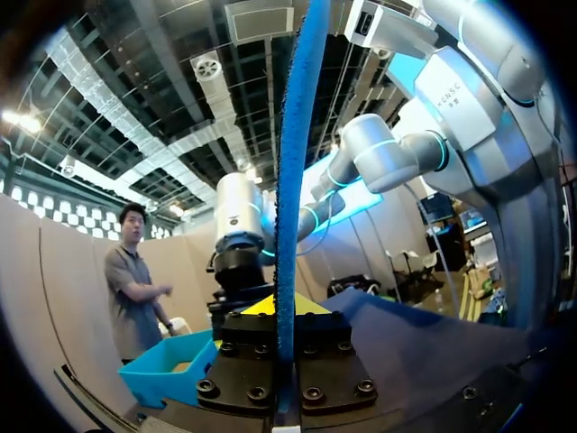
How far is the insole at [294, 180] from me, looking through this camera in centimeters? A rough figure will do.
Roughly 6 centimetres from the viewpoint.
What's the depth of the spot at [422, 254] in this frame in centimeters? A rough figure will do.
The depth is 208 centimetres.
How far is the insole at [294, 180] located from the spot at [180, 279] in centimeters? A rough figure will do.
roughly 274 centimetres
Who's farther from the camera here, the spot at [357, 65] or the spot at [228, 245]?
The spot at [357, 65] is further.
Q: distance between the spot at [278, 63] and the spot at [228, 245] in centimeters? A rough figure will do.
About 457 centimetres apart.
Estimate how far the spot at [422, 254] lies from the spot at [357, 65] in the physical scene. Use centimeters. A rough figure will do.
I'd say 489 centimetres.
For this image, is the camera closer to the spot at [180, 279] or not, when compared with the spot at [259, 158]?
Yes
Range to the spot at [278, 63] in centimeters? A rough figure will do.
Estimated at 319 centimetres.
